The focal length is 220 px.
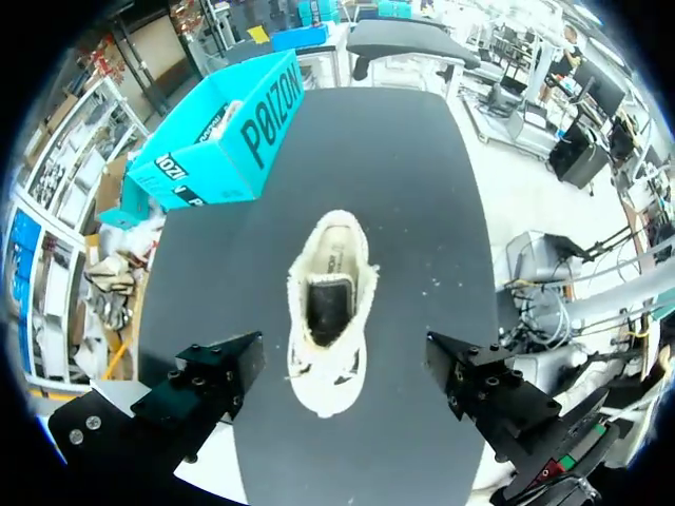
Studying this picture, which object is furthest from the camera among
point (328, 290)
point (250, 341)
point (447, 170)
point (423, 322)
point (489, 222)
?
point (489, 222)

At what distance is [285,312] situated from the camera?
0.309 m

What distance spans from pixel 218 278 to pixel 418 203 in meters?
0.359

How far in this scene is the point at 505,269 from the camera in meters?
0.908

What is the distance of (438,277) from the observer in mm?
305

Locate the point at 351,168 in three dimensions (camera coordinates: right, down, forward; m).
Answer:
(0.015, -0.167, 0.386)

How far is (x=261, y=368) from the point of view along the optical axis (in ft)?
0.319

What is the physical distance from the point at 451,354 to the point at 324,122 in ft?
1.695

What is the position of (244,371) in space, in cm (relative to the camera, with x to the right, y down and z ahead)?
(-4.2, 4.8, 8.0)

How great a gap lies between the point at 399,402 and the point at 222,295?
317 mm

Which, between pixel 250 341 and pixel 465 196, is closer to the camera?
pixel 250 341

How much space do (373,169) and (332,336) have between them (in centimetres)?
29.9

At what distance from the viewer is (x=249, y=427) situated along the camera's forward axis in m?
0.249

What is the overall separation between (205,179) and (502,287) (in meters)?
1.177

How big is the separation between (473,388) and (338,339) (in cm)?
16.9

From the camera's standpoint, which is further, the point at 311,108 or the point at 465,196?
the point at 311,108

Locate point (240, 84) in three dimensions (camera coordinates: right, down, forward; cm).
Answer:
(-30.4, -51.7, 45.7)

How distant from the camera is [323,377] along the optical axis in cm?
21.3

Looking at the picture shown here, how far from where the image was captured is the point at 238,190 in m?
0.351

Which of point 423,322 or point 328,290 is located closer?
point 328,290

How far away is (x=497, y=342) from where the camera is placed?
261 mm

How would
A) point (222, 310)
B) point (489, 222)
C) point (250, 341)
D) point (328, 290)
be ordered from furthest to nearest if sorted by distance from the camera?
point (489, 222) > point (222, 310) > point (328, 290) > point (250, 341)

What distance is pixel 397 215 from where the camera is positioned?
34.4 cm
